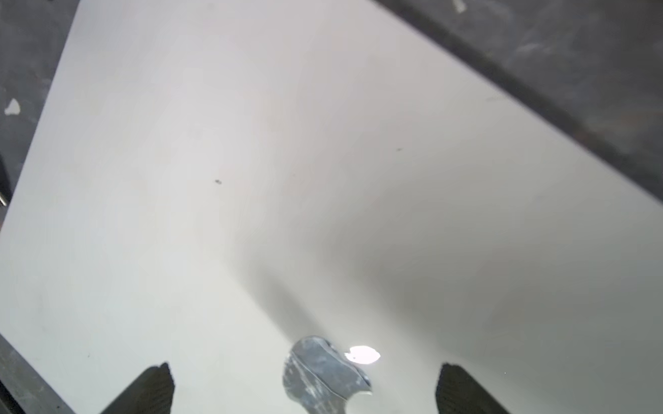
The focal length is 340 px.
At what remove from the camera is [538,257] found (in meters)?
0.10

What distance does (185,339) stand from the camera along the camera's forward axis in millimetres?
134

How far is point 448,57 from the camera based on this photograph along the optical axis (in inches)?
3.77

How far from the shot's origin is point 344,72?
0.335 ft

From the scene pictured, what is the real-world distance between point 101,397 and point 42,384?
5.9 cm

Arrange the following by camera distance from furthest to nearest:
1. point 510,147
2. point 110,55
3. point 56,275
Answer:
point 56,275, point 110,55, point 510,147

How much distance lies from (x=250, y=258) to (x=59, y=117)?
0.321 feet

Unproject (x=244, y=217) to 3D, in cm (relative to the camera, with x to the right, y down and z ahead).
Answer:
(-3.2, 0.3, 11.9)

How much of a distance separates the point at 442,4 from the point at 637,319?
3.91 inches

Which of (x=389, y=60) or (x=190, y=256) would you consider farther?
(x=190, y=256)

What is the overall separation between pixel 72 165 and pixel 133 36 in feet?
0.19

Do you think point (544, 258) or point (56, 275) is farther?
point (56, 275)

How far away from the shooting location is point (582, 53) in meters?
0.10

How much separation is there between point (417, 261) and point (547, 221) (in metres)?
0.04

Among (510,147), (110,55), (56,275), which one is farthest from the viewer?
(56,275)

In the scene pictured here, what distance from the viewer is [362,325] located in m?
0.12

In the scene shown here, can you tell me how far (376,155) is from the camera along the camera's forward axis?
10.5 centimetres

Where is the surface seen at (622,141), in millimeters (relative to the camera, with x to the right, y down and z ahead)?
(82, -18, 102)

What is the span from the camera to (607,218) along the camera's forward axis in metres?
0.10

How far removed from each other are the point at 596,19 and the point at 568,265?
0.06 m

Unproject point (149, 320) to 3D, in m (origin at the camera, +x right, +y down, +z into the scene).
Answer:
(-0.076, 0.044, 0.137)

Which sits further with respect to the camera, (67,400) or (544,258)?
(67,400)

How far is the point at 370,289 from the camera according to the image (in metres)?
0.11
